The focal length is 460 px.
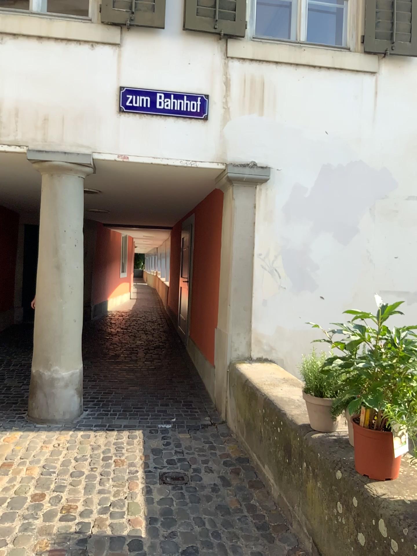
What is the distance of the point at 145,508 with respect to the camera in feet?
8.67

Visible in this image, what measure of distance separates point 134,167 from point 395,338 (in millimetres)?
3003

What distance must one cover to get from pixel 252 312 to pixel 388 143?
2.03 metres

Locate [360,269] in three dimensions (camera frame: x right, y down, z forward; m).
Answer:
(1.40, -0.07, 4.29)

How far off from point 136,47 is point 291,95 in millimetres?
1394

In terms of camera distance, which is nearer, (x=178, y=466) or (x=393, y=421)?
(x=393, y=421)

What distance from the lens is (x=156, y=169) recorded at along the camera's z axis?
13.8 feet

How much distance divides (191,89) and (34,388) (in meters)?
2.88

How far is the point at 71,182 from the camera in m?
3.88

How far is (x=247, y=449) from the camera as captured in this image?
3.43 metres

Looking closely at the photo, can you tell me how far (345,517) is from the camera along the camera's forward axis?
1.95m

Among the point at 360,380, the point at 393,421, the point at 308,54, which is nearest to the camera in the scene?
the point at 393,421

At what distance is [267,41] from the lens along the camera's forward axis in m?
4.14

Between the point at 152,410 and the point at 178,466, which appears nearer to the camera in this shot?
the point at 178,466

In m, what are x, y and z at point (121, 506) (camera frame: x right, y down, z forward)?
(-0.50, 1.31, 2.65)

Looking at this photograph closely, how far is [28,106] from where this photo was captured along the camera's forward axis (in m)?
3.79

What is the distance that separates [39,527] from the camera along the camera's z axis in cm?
241

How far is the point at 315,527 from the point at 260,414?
958 mm

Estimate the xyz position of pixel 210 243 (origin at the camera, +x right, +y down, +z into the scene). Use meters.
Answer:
(0.01, -0.36, 4.98)

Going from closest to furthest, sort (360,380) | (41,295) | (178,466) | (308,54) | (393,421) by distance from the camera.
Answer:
(393,421) < (360,380) < (178,466) < (41,295) < (308,54)

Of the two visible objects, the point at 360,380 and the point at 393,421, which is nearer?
the point at 393,421

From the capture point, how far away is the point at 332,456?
2141mm

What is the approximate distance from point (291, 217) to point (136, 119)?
1.58 metres
